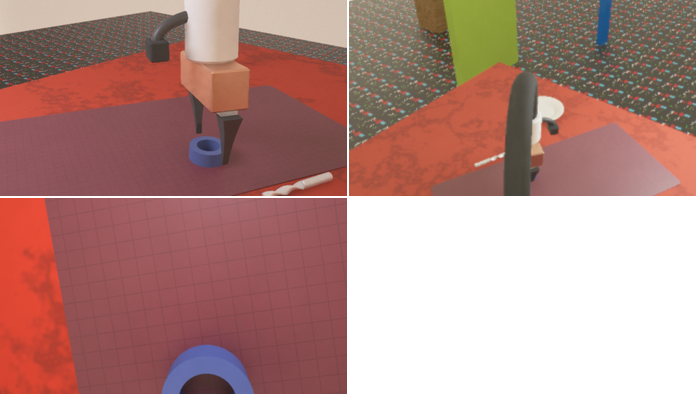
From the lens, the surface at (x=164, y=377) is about 0.150 meters away.
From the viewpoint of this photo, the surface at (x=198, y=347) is 0.141 meters away.
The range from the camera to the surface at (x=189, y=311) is 0.143 meters.
